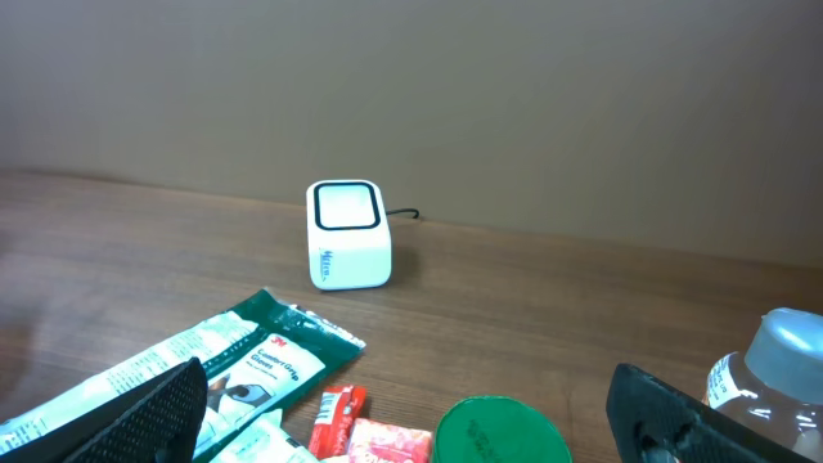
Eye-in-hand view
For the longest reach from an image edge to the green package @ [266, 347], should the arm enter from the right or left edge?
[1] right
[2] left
1
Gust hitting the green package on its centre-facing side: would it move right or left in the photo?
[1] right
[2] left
2
